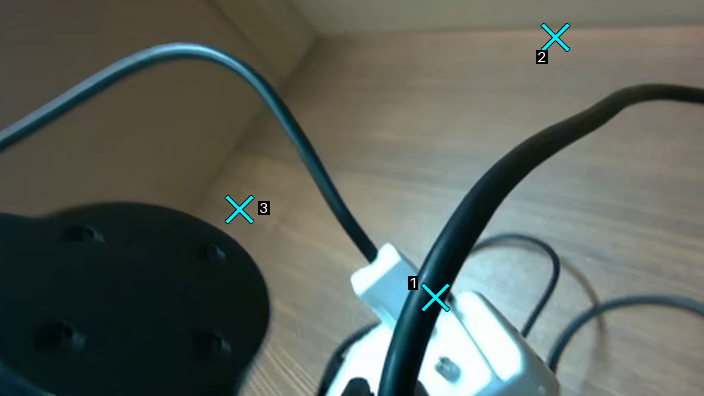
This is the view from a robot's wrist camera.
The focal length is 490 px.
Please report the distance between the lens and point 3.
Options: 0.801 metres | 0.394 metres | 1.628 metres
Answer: 0.801 metres
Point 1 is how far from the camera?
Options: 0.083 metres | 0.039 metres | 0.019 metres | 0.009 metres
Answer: 0.083 metres
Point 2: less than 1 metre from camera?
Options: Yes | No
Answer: Yes
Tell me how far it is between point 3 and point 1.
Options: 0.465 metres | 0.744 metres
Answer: 0.744 metres
